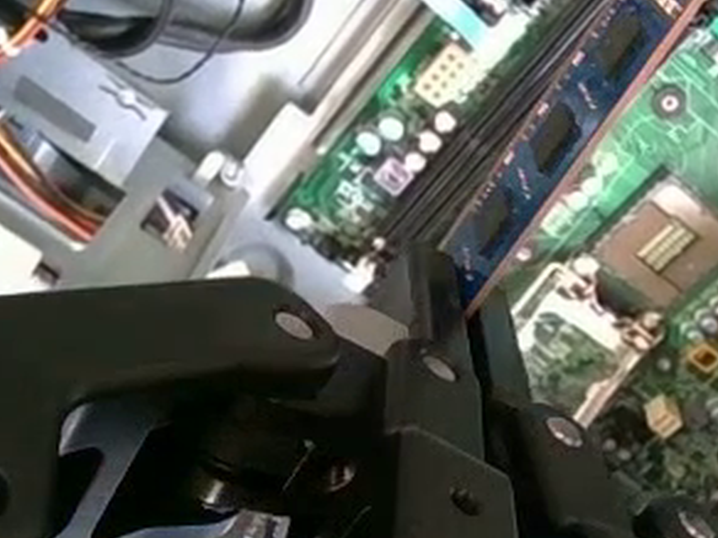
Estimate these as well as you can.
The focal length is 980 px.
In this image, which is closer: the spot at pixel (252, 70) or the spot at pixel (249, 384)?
The spot at pixel (249, 384)
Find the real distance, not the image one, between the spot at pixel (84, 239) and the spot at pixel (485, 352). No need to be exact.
~25 cm
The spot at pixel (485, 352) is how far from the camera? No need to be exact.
~13 cm
